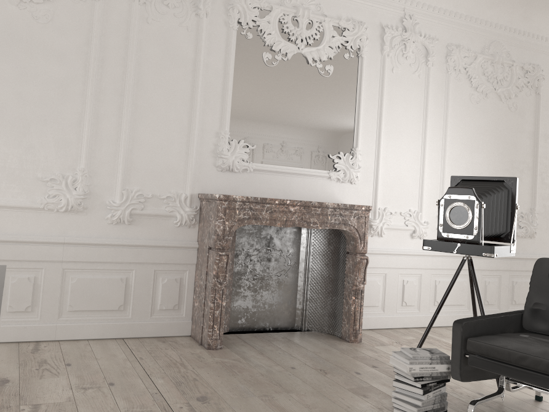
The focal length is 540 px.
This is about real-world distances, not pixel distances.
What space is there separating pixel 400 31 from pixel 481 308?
308 cm

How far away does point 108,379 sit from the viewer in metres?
3.53

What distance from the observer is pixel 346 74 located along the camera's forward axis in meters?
5.41

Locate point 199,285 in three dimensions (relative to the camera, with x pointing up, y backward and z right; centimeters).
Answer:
(-67, -466, -64)

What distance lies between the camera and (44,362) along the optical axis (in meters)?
3.78

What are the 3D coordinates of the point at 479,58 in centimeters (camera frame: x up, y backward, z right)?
(167, -613, 233)

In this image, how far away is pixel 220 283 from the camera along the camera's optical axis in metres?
4.41

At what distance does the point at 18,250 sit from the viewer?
13.7 feet

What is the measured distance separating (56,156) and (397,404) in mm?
3072

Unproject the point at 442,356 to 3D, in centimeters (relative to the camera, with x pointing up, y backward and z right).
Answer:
(-90, -333, 101)

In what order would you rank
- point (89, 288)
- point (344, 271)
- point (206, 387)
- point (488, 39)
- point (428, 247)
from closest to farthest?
point (206, 387) → point (428, 247) → point (89, 288) → point (344, 271) → point (488, 39)

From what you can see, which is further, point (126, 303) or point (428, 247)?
point (126, 303)

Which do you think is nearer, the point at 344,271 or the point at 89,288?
the point at 89,288

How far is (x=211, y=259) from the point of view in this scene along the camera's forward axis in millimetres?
4454

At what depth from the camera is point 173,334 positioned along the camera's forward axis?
15.5 feet

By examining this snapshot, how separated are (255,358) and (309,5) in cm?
329

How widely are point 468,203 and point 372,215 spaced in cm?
178

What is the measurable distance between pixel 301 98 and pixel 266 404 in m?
2.92

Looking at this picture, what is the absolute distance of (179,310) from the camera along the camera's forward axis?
475cm

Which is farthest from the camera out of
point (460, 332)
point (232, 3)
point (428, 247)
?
point (232, 3)

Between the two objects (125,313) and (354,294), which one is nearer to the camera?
(125,313)

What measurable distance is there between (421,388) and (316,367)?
1076mm

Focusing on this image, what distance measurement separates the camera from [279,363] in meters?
4.18
